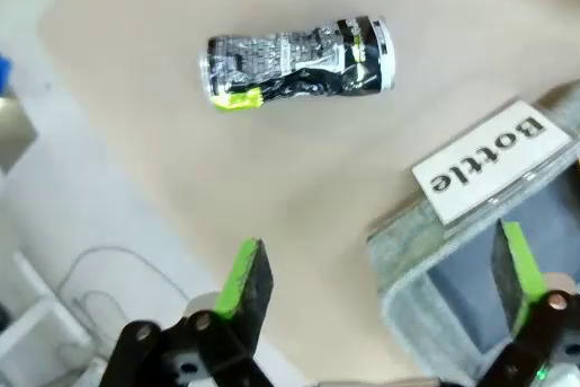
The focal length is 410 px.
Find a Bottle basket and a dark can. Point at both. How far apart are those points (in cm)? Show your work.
Bottle basket: at (411, 246), depth: about 27.5 cm
Dark can: at (299, 61), depth: about 27.4 cm
Gap across the image: about 15.1 cm
Depth gap = 27.5 - 27.4 = 0.1 cm
Total distance = sqrt(gap across the image^2 + depth gap^2) = sqrt(15.1^2 + 0.1^2) = 15.1 cm
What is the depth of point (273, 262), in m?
0.354
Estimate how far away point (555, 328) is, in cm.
8.0
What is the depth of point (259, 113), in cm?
33.0
